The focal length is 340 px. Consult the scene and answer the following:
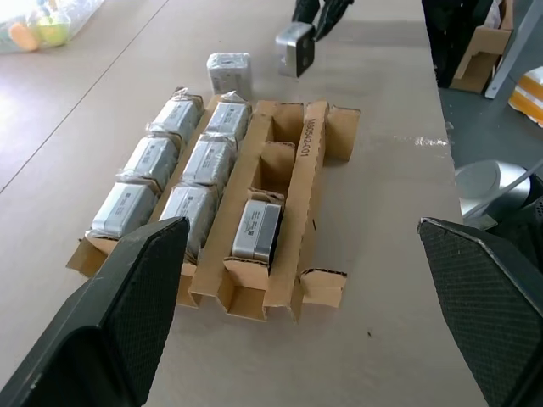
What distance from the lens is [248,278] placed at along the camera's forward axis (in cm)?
20.3

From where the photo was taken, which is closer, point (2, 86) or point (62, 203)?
point (62, 203)

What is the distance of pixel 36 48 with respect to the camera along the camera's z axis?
1.404ft

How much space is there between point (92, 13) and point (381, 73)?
420mm

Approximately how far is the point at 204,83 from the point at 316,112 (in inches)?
6.31

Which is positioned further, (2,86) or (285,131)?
(2,86)

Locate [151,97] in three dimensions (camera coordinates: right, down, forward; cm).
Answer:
(-13.2, -11.8, 36.0)

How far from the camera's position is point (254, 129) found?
26.4cm

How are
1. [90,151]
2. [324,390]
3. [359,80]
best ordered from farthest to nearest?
[359,80]
[90,151]
[324,390]

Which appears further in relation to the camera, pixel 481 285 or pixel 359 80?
pixel 359 80

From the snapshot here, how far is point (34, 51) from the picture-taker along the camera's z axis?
43.6 cm

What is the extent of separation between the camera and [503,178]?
396mm

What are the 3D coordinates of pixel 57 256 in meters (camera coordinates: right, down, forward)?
(-0.159, 0.037, 0.244)

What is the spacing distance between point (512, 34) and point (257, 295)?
1.573 m

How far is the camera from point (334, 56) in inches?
15.18

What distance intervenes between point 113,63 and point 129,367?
437 millimetres

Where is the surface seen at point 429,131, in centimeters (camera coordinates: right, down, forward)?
(14.2, -6.8, 30.3)

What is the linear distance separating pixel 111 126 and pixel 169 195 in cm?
15.5

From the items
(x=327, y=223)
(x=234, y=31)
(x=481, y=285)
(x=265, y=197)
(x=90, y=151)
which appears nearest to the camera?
(x=481, y=285)

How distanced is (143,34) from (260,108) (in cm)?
28.4

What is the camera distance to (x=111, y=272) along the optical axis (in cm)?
6.8

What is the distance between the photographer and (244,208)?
207mm

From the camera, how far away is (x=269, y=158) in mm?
246
